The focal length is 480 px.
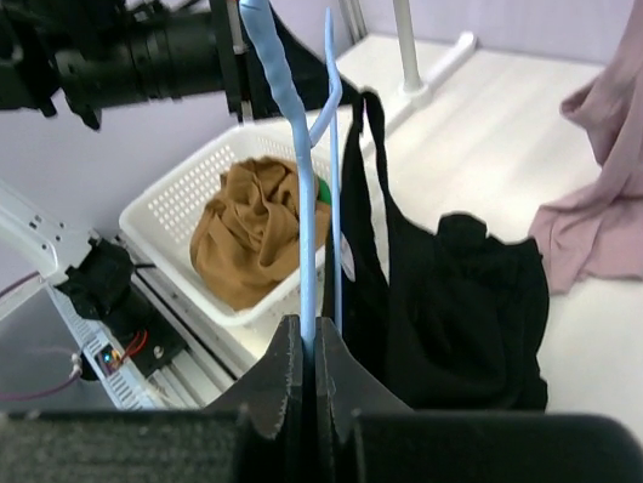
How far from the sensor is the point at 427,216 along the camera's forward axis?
65.8 cm

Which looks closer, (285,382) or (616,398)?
(285,382)

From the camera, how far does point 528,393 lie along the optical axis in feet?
1.435

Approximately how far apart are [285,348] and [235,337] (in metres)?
0.523

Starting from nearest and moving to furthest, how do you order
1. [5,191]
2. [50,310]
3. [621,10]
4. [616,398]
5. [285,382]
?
[285,382] < [616,398] < [5,191] < [621,10] < [50,310]

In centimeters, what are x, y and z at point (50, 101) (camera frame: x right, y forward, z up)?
(-19.4, 33.9, 10.0)

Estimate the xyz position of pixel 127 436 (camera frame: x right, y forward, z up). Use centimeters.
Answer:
(-1.3, 3.2, -1.3)

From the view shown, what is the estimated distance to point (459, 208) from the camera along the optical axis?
25.65 inches

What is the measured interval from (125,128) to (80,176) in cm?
12.1

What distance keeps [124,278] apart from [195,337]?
0.122 meters

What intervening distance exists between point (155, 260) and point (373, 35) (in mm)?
763

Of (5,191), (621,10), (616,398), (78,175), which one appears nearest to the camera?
(616,398)

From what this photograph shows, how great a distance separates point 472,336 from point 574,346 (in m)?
0.107

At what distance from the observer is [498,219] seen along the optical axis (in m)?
0.617

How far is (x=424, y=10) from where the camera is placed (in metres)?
0.956

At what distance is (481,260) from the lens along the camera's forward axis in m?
0.548

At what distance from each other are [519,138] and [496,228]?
0.605 feet

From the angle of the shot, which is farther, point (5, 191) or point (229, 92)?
point (5, 191)

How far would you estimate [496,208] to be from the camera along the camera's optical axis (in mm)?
631

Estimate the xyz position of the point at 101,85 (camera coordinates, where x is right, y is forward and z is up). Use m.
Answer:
(-0.147, 0.318, 0.104)

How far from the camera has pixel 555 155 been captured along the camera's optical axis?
2.177 ft

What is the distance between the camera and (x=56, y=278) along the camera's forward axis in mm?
558

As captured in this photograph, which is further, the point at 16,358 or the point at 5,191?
the point at 16,358
